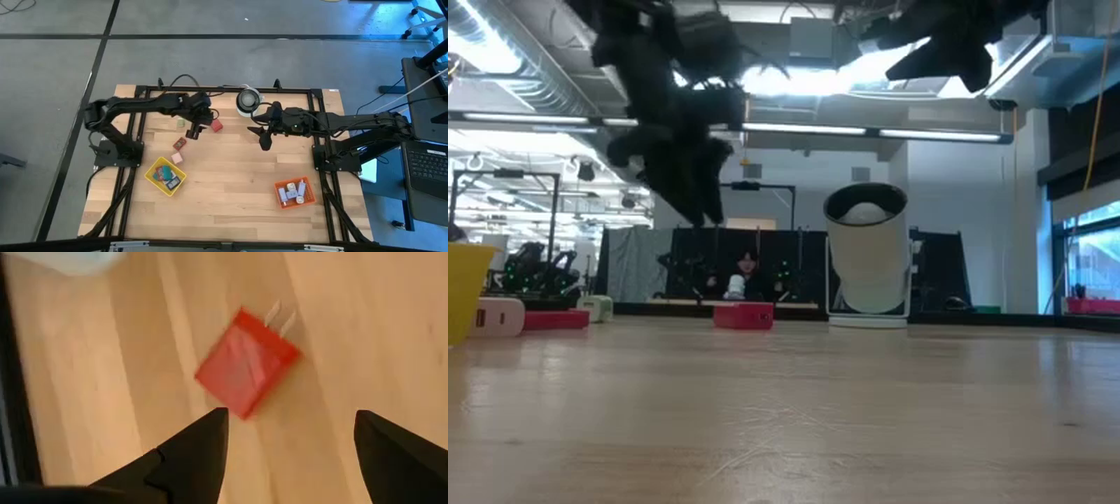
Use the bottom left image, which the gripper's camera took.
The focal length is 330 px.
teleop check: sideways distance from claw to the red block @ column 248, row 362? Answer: 1.8 centimetres to the left
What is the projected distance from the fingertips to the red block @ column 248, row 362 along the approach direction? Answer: 9.5 centimetres
